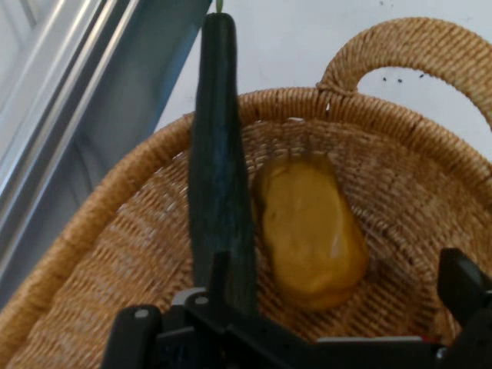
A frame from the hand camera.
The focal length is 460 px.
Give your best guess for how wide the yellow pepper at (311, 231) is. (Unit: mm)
about 53 millimetres

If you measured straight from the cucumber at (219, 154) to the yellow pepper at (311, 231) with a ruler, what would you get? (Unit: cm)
about 6.6 centimetres

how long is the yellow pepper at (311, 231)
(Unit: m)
about 0.092 metres

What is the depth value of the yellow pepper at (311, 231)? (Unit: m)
about 0.253 metres

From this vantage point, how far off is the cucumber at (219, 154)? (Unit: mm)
about 242 millimetres

